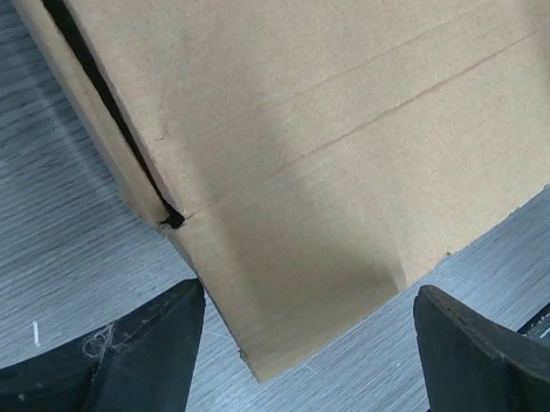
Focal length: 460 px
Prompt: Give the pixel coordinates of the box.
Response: (x=336, y=125)

